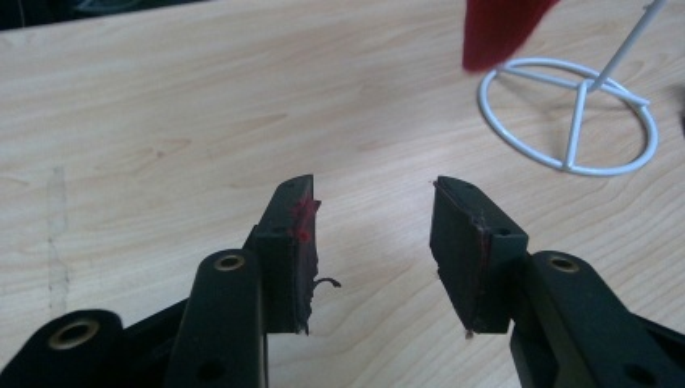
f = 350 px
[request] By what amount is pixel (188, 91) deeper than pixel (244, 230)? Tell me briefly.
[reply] Roughly 7 centimeters farther from the camera.
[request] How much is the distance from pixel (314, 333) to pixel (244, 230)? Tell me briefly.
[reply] I'd say 7 centimeters.
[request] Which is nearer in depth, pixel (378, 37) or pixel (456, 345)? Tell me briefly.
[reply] Pixel (456, 345), by the look of it.
